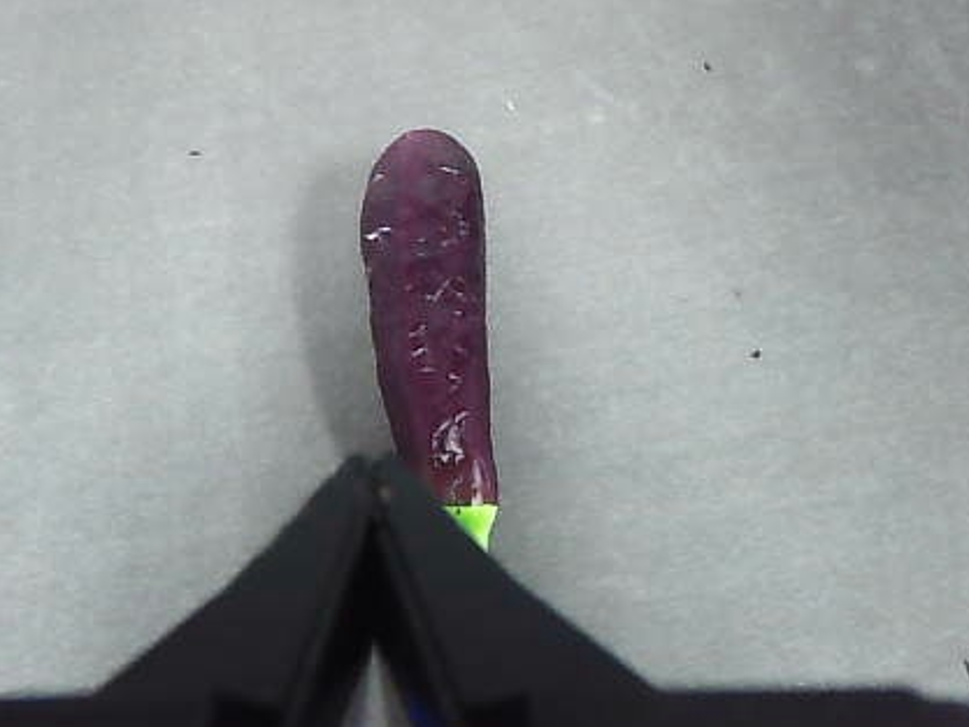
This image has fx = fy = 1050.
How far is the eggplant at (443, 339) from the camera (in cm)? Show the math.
Real span ~ 3.7 cm
Opposite edges: (372, 343), (486, 337)
Span in the image = sqrt((486 - 372)**2 + (343 - 337)**2) = 114 px
Depth = focal length * real span / span in the image = 1050 * 3.7 / 114 = 34.1 cm
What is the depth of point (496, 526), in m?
0.342
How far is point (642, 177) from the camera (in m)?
0.409
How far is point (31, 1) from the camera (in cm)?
48.6
